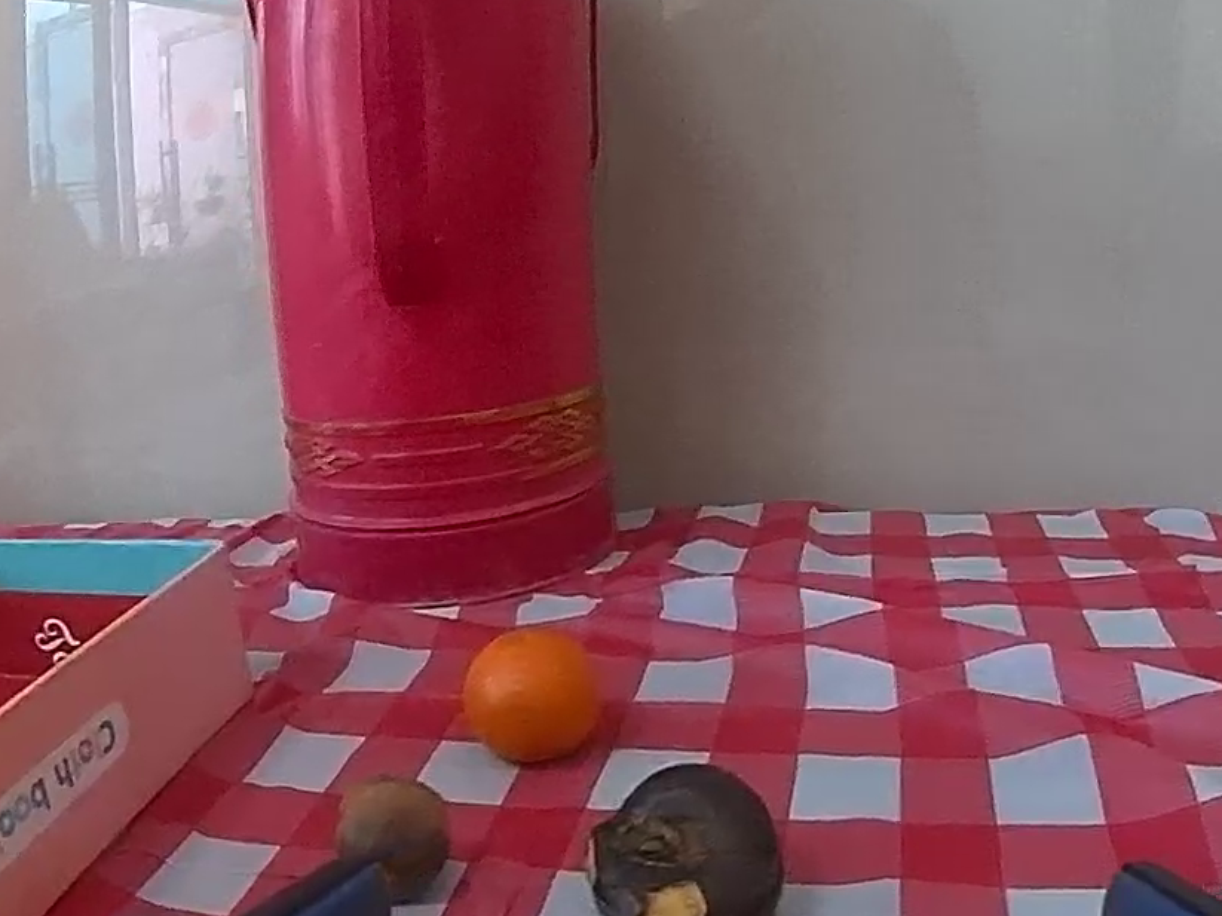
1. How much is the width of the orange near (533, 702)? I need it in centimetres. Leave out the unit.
3.8
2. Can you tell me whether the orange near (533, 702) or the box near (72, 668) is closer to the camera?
box
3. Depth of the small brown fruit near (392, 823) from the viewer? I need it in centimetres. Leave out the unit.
24.8
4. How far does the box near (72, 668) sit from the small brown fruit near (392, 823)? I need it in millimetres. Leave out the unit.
102
